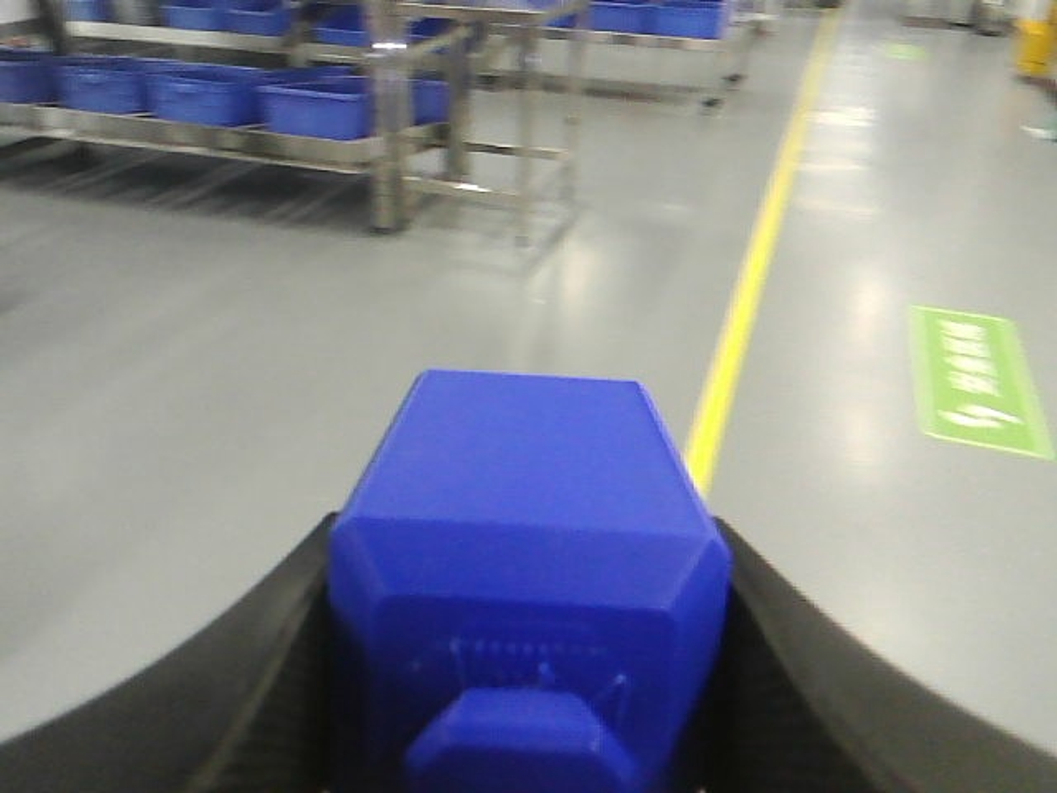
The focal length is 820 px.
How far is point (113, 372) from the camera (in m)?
2.13
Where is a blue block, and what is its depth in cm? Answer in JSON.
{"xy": [526, 541], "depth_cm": 9.2}
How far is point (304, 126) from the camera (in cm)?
277.6
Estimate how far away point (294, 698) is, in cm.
8.1
